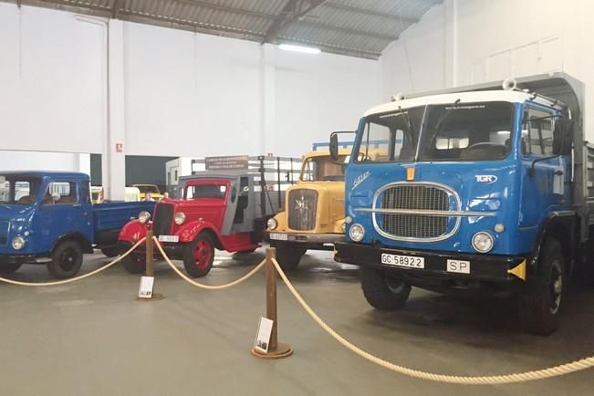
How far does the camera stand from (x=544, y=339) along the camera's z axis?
441 centimetres

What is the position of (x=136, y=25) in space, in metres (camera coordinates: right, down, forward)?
(-4.58, -4.93, 13.69)

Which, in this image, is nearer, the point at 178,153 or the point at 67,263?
the point at 67,263

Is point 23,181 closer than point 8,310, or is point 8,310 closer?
point 8,310

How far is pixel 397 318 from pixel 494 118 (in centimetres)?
228

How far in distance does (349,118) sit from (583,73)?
8.49 metres

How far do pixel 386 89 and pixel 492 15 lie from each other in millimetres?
5087

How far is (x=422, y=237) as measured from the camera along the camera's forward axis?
14.3 ft

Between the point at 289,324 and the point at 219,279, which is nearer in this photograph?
the point at 289,324

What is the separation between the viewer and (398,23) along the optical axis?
631 inches

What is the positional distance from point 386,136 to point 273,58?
11529mm

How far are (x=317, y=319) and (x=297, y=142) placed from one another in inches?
509

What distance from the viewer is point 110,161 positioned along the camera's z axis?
13281 mm

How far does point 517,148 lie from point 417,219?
1043 millimetres

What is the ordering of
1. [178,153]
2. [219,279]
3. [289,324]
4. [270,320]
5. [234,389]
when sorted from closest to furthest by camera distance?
[234,389], [270,320], [289,324], [219,279], [178,153]

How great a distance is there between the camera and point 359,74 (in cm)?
1755

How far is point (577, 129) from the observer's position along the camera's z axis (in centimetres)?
505

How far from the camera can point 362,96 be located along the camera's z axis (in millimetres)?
17719

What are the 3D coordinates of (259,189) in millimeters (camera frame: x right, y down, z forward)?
(-740, -171, 9492)

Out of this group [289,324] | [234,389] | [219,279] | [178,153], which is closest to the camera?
[234,389]

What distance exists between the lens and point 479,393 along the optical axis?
10.8ft

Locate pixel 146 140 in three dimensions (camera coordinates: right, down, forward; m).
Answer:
(-4.35, -1.65, 13.86)

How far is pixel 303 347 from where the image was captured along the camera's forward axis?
426cm
